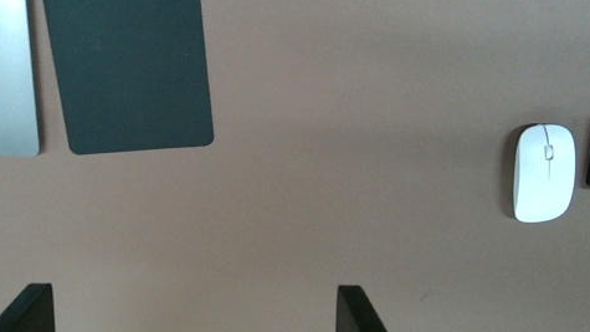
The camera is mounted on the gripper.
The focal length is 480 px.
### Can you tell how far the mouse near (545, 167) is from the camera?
50.3 cm

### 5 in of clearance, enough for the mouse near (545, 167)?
yes

